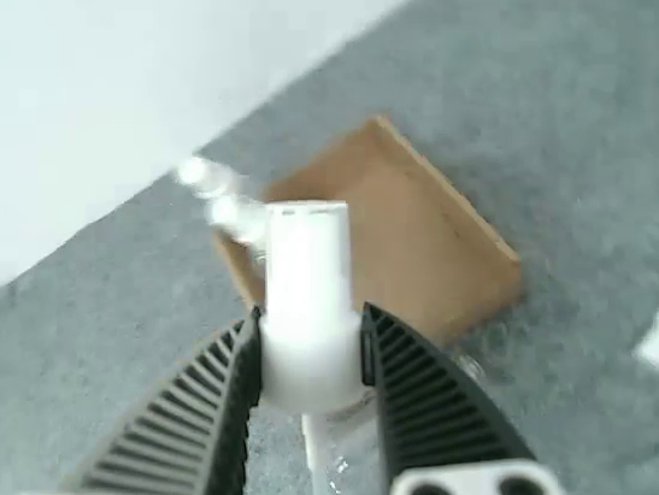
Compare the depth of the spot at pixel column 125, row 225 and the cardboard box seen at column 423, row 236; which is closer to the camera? cardboard box seen at column 423, row 236
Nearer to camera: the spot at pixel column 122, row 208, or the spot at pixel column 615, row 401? spot at pixel column 615, row 401
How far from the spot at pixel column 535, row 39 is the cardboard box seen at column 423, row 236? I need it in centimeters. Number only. 18.0
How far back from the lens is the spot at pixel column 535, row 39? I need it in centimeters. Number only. 42.7
